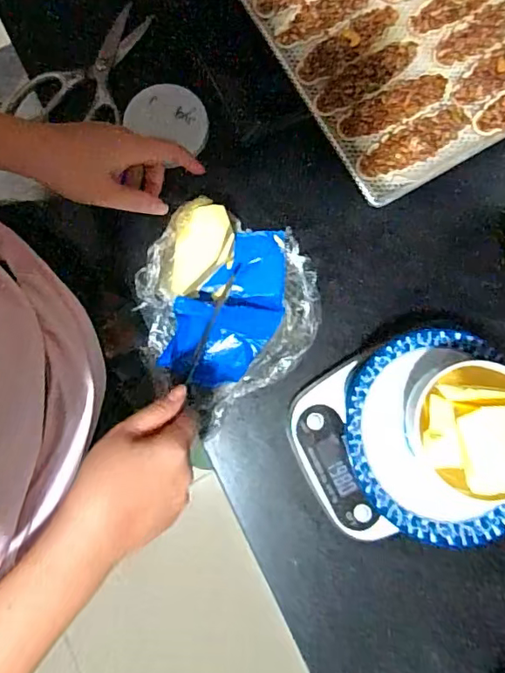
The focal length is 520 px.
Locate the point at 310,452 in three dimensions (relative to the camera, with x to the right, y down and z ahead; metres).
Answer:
(0.052, 0.094, 0.527)

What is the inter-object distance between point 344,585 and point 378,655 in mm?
58

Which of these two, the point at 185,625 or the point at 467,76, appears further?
the point at 185,625

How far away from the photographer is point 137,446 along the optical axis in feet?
1.306

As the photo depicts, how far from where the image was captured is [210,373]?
20.45 inches

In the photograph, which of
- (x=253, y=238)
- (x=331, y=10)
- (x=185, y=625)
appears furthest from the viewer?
(x=185, y=625)

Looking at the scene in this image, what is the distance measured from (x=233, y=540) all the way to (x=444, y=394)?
1447mm

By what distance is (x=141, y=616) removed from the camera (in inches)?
69.58

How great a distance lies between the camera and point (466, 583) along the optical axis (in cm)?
55.0

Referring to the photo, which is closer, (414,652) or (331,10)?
(331,10)

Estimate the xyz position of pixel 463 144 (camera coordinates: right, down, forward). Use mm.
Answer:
(176, -165, 413)

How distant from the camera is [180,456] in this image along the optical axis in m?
0.402

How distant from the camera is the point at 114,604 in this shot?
1792 mm

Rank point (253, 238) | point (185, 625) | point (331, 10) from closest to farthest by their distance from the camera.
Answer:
point (331, 10), point (253, 238), point (185, 625)

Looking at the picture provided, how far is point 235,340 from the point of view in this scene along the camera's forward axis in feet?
1.728

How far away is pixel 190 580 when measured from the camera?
1.776 metres

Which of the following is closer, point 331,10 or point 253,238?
point 331,10

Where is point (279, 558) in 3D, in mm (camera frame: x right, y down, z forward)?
(23, 188, 545)

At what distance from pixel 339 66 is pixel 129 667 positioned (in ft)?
5.729

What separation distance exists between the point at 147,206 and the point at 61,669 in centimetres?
169.8

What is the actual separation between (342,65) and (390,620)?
49.6 cm

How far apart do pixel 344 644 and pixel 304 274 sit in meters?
0.332

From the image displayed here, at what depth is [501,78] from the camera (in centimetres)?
40.1
